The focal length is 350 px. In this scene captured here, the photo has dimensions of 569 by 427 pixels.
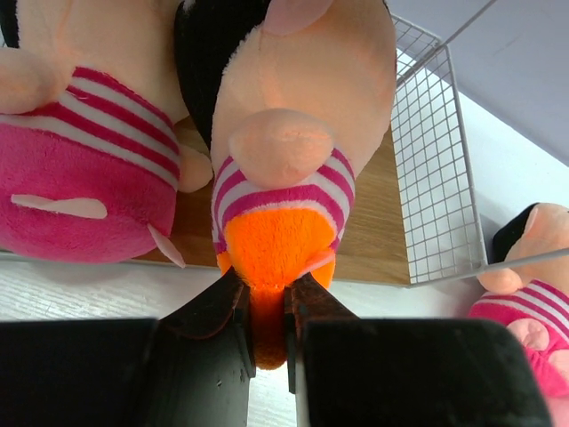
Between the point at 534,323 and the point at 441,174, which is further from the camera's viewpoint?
the point at 441,174

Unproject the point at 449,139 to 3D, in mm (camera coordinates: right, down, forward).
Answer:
(181, -88, 384)

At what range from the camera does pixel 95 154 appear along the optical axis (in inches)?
5.30

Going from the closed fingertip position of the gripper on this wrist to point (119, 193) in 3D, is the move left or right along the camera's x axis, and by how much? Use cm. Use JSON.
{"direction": "left", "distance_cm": 6.2}

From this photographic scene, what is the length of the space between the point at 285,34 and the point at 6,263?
7.24 inches

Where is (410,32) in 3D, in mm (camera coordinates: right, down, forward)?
(105, -158, 292)

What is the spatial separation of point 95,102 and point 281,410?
0.200 m

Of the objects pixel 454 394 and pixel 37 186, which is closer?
pixel 454 394

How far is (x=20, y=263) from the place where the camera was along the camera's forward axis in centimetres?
18.5

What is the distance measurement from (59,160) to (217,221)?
63mm

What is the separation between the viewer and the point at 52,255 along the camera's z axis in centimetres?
13.9

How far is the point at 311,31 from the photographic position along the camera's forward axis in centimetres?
12.1

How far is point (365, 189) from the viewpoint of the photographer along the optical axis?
0.294 meters

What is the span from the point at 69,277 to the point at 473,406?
21.5 cm

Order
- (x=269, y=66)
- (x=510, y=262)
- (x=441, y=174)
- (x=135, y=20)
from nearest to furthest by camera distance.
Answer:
(x=269, y=66) → (x=135, y=20) → (x=510, y=262) → (x=441, y=174)

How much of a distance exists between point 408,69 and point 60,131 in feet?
0.987

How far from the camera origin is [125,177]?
5.63 inches

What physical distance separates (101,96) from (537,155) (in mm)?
527

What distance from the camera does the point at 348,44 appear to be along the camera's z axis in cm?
12.2

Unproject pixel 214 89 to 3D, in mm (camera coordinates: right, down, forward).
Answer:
(-29, -52, 141)

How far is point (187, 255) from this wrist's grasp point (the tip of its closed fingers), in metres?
0.085

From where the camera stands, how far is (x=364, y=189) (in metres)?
0.293

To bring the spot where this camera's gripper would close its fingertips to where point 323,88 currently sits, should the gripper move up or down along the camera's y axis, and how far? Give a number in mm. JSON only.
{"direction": "up", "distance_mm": 62}

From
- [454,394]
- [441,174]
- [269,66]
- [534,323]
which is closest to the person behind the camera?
[454,394]

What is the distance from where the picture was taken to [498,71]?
0.412m

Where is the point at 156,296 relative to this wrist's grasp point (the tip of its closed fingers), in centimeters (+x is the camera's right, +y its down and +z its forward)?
(-7.3, 3.1, 6.0)
